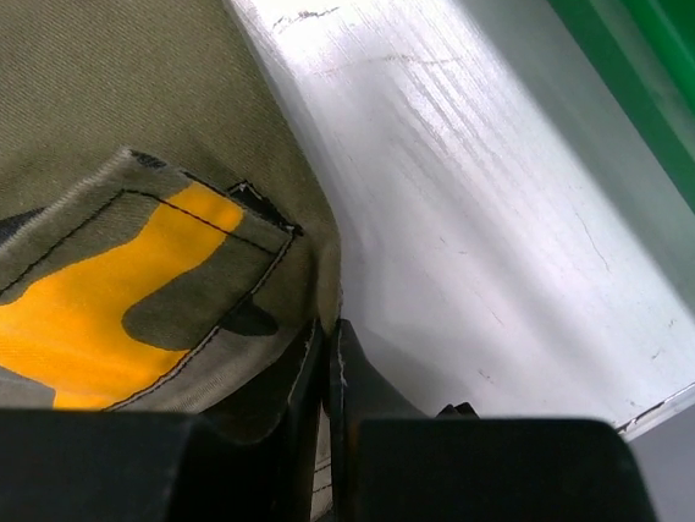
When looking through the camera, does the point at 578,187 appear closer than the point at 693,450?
Yes

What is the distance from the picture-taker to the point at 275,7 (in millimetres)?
114

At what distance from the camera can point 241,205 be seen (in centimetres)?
12.0

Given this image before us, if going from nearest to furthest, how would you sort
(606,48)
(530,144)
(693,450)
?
1. (606,48)
2. (530,144)
3. (693,450)

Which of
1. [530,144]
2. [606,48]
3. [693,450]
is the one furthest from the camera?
[693,450]

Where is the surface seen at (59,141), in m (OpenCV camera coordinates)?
(-0.073, -0.030, 0.120)

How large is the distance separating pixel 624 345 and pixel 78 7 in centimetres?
17.9

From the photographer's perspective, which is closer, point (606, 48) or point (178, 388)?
point (606, 48)

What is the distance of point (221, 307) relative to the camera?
13.0 centimetres

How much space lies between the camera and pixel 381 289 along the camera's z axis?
14.3cm

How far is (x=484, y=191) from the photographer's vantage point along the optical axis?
132 mm

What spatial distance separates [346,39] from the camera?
117 mm

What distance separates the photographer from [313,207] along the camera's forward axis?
12.9 centimetres

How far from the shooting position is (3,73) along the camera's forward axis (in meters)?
0.115

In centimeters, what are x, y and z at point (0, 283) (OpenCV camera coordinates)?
(-8.1, 0.5, 11.0)

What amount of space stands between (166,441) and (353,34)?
0.344ft

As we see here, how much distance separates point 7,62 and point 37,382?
0.264ft

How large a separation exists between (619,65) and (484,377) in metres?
0.097

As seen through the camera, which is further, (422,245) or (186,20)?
(422,245)

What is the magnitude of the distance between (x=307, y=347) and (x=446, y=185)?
0.057m

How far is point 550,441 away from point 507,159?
108 millimetres

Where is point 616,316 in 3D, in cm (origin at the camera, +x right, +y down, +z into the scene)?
(8.4, 1.7, 14.8)

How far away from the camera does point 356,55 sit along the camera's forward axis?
11.8cm
